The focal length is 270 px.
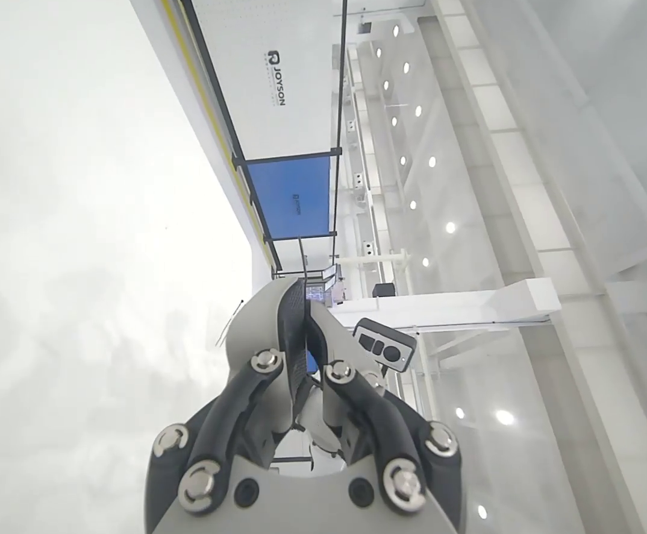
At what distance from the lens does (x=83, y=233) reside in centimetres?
21.0

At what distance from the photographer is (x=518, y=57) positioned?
11.720 feet

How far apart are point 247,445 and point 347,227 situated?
15.861ft

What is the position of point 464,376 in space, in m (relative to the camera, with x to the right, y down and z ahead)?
(1.893, 1.516, 3.740)

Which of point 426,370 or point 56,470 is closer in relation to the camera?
point 56,470

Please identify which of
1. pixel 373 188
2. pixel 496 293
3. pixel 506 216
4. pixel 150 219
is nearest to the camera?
pixel 150 219

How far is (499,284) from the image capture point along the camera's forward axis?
10.744 ft

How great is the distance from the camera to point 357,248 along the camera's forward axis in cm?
473.5

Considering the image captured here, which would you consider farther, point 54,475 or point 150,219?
point 150,219

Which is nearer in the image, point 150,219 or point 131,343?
point 131,343

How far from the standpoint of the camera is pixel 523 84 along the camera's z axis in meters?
3.527

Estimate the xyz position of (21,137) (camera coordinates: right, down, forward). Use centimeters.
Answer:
(-20.0, -8.5, 16.7)

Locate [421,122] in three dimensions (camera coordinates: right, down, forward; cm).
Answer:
(159.4, -238.0, 485.7)

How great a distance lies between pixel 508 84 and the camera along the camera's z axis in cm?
368.2

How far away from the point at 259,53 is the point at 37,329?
6.151ft

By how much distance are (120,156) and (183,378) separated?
28.7 cm

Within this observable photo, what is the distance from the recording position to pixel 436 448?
6.7cm

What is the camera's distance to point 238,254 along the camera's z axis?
69.0cm

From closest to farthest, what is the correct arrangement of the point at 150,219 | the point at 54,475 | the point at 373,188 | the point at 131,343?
the point at 54,475
the point at 131,343
the point at 150,219
the point at 373,188

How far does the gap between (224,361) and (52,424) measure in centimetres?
35.7

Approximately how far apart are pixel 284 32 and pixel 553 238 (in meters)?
3.002

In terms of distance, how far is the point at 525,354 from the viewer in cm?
298.1

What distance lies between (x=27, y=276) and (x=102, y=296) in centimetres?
6.6
